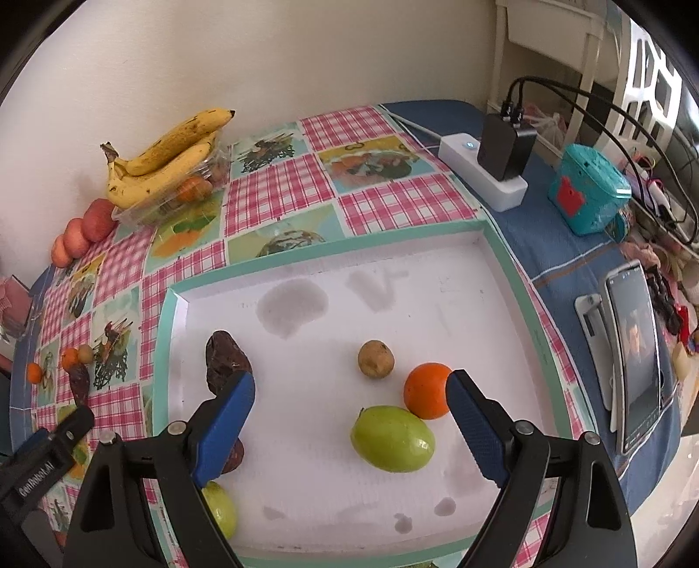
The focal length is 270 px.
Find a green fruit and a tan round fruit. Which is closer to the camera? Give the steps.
Green fruit: pixel (389, 436), depth: about 13.2 cm
Tan round fruit: pixel (375, 358), depth: about 16.8 cm
Depths: 13.2 < 16.8
Answer: green fruit
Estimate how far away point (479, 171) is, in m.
0.239
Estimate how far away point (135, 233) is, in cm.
31.2
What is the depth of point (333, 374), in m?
0.187
